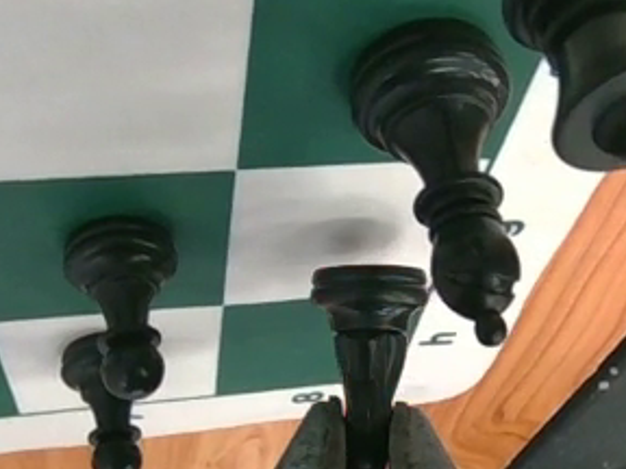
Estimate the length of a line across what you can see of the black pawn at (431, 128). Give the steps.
Actual size ≈ 3.2 cm
Opposite edges: (425, 22), (441, 298)
Size in the image = √((441 - 425)² + (298 - 22)²) = 276 px
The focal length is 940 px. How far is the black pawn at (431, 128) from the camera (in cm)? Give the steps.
Distance from the camera = focal length · actual size / size in the image = 940 · 3.2 / 276 = 10.9 cm
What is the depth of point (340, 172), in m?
0.131
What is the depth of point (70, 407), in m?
0.181
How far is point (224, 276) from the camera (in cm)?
15.0
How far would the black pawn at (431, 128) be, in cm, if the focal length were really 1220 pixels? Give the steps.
Distance from the camera = focal length · actual size / size in the image = 1220 · 3.2 / 276 = 14.1 cm
